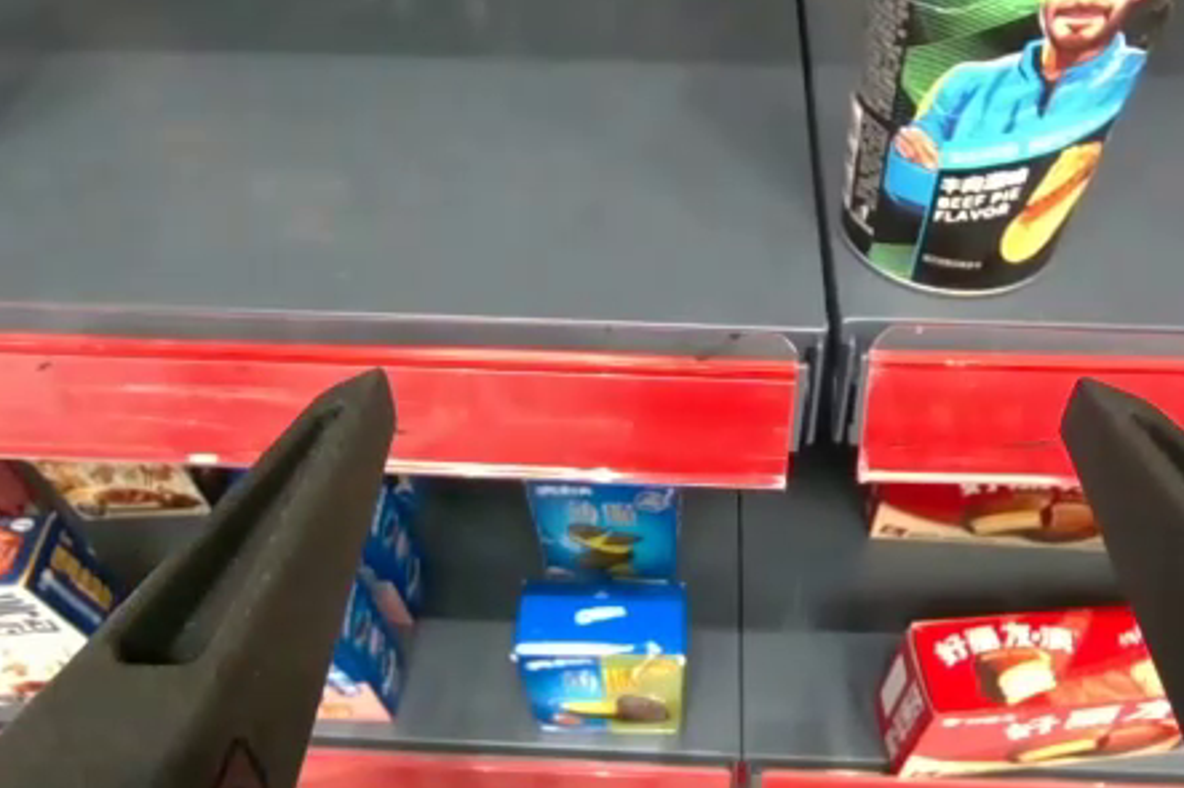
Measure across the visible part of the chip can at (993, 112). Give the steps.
Real span ~ 6.6 cm
Opposite edges: (855, 96), (1110, 126)
Apparent span = sqrt((1110 - 855)**2 + (126 - 96)**2) = 257 px
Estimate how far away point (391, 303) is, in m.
0.260
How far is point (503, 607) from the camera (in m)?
0.614
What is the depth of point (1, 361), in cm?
25.4
